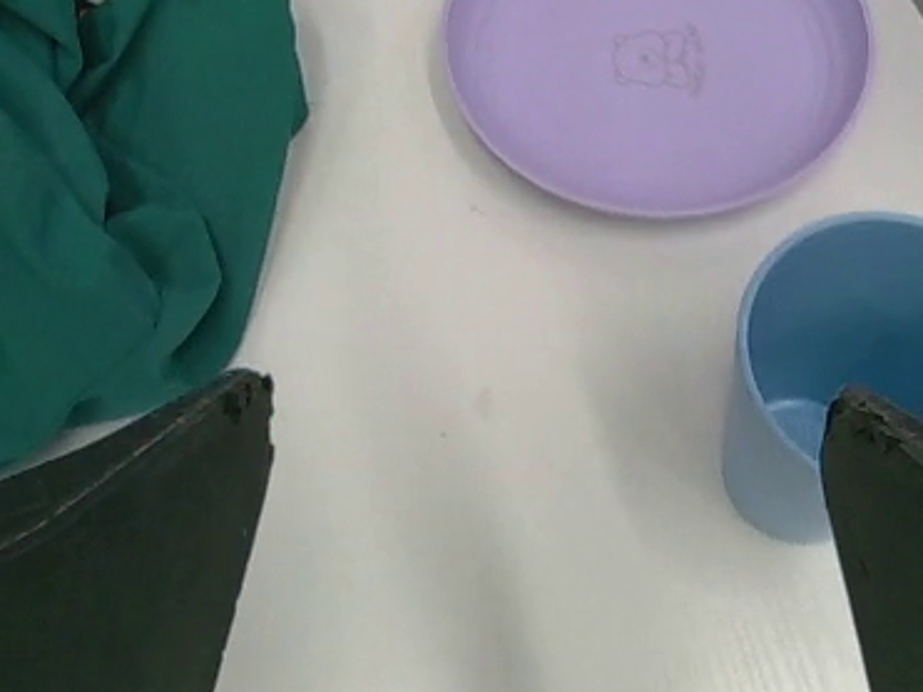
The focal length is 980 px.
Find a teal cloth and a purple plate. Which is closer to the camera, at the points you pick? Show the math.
Teal cloth: pixel (21, 192), depth ≈ 33.0 cm
Purple plate: pixel (658, 41), depth ≈ 47.8 cm
Depths: 33.0 < 47.8
Closer to the camera: teal cloth
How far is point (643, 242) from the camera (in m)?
0.431
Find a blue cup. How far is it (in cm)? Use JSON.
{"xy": [884, 302], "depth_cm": 32.8}
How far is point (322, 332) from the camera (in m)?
0.413
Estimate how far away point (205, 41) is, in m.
0.403
